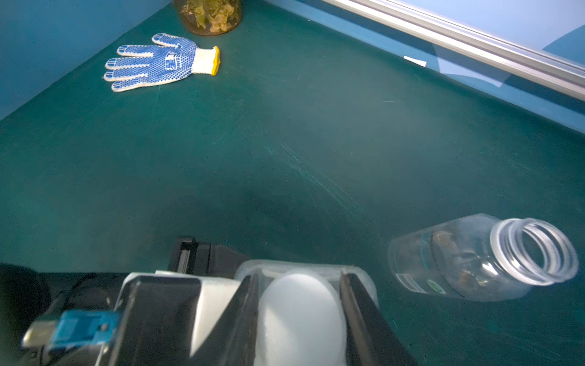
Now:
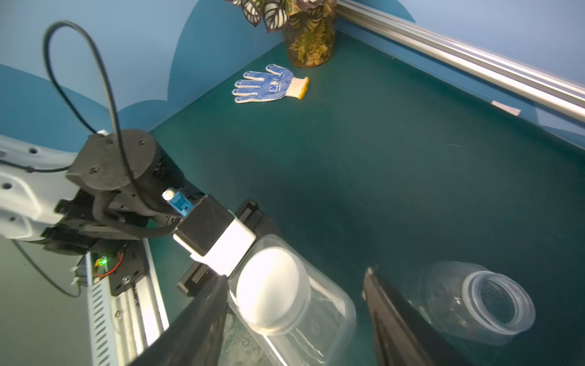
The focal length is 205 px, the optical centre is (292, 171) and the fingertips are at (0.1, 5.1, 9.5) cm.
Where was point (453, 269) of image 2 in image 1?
[463, 227]
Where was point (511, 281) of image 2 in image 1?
[541, 224]
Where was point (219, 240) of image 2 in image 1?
out of view
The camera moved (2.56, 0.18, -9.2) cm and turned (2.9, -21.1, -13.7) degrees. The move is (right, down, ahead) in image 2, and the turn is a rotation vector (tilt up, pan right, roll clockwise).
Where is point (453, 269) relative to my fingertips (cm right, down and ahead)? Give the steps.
In image 1: (463, 227)
Lens distortion: small
With the camera's turn undone = (463, 227) rotated by (-2.9, 21.1, 13.7) degrees = (631, 348)
Parallax in x = 631 - 453 = 178 px
Pixels from centre = 631 - 292 = 339 px
Depth = (focal length · move right - pixels from centre · move ahead) / parallax = (205 · 2.56 - 339 · (-9.2)) / 178 = (524.8 - (-3118.8)) / 178 = 3643.6 / 178 = 20.5 cm
Right of the camera ≈ 16.1 cm
Down from the camera ≈ 9.1 cm
Offset = (right, down, depth) - fingertips = (16.1, 9.1, 20.5) - (0.1, 5.1, 9.5) = (16.0, 4.0, 11.0) cm
Between the fingers? no
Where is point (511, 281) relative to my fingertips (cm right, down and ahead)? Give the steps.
In image 1: (541, 224)
Lens distortion: small
With the camera's turn undone = (541, 224) rotated by (-2.9, 21.1, 13.7) degrees = (872, 427)
Parallax in x = 872 - 511 = 361 px
Pixels from centre = 872 - 292 = 580 px
Depth = (focal length · move right - pixels from centre · move ahead) / parallax = (205 · 2.56 - 580 · (-9.2)) / 361 = (524.8 - (-5336)) / 361 = 5860.8 / 361 = 16.2 cm
Right of the camera ≈ 17.3 cm
Down from the camera ≈ 8.2 cm
Offset = (right, down, depth) - fingertips = (17.3, 8.2, 16.2) - (0.1, 5.1, 9.5) = (17.2, 3.1, 6.7) cm
Between the fingers? no
